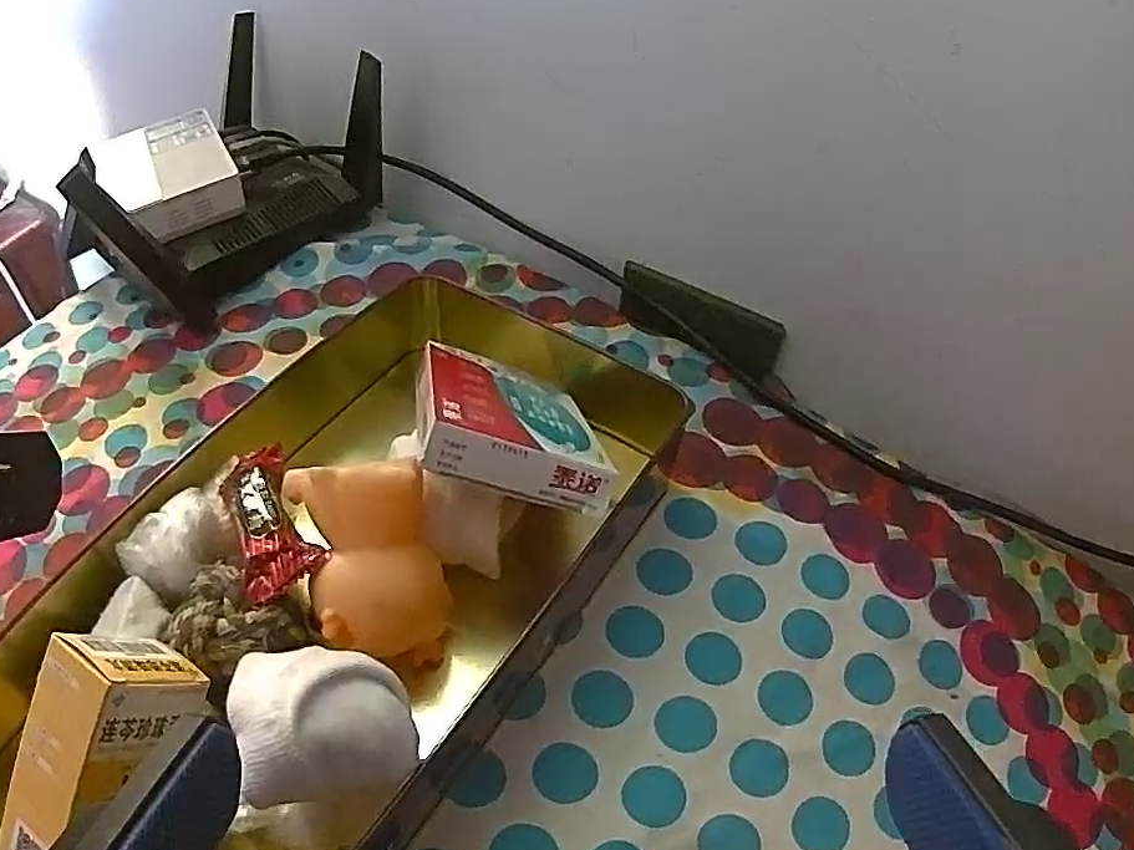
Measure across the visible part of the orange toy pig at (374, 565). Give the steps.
Real size ≈ 4.4 cm
Edges: (310, 582), (430, 552)
Apparent size = √((430 - 310)² + (582 - 552)²) = 124 px
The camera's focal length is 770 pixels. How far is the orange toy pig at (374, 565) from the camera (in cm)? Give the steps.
Depth = focal length · real size / apparent size = 770 · 4.4 / 124 = 27.3 cm
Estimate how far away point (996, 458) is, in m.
0.365
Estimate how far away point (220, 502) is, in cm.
27.8
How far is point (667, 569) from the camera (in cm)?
33.3
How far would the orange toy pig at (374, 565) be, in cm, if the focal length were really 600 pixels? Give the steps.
Depth = focal length · real size / apparent size = 600 · 4.4 / 124 = 21.3 cm
